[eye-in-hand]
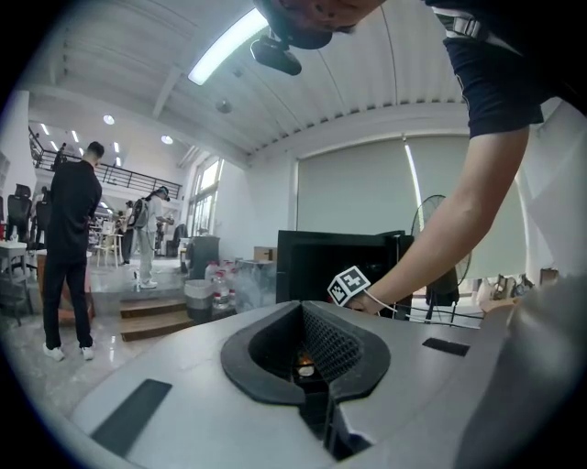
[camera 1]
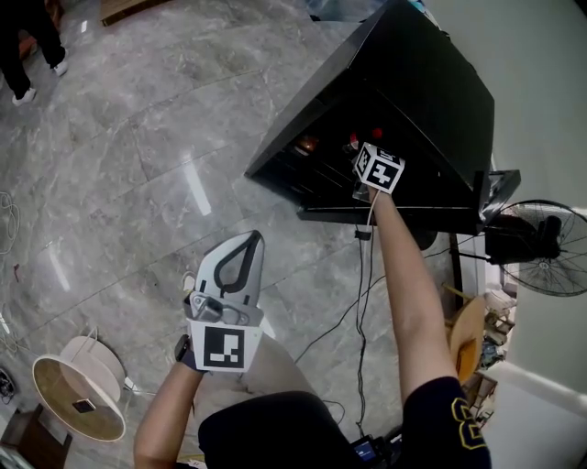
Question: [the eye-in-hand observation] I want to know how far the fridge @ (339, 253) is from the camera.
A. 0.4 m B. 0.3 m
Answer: A

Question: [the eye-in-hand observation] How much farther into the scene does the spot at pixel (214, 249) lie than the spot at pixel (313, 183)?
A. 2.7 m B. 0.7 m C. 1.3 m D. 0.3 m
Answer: D

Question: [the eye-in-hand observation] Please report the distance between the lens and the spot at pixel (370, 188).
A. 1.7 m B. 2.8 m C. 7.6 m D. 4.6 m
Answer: A

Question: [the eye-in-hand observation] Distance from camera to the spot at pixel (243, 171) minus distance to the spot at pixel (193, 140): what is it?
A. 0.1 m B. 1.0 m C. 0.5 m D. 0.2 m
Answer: B

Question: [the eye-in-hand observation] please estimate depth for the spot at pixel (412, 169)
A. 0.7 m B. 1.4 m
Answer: B

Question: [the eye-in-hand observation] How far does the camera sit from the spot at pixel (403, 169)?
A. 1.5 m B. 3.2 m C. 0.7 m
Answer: A

